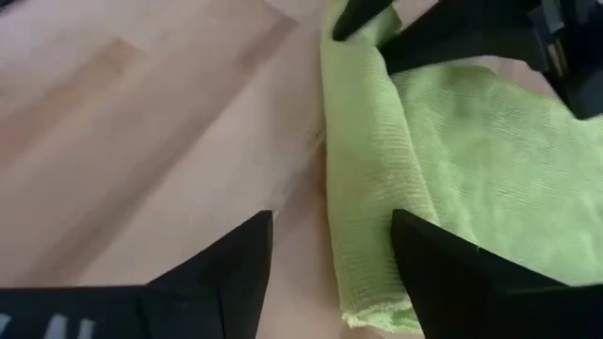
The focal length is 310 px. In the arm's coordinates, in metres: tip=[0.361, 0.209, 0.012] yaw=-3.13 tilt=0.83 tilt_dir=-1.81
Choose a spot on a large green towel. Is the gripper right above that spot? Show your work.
Large green towel: pixel (465, 151)
Spot straight below the gripper: (316, 234)
Offset right in the picture: about 0.078 m
Offset up in the picture: about 0.046 m
Picture right, in the arm's axes = (cos(yaw), sin(yaw)) = (cos(-3.13), sin(-3.13)) = (-1.000, -0.012)
Picture up, in the arm's axes = (-sin(yaw), cos(yaw)) = (0.012, -1.000)
Move = offset right * picture right + offset up * picture up = 0.078 * (-1.000, -0.012) + 0.046 * (0.012, -1.000) = (-0.077, -0.047) m
Goal = tip + move = (0.361, 0.209) + (-0.077, -0.047) = (0.284, 0.162) m
Length of the move = sqrt((-0.077)^2 + (-0.047)^2) = 0.090 m
Lined up (within 0.02 m)? 0.090 >= 0.02, so no
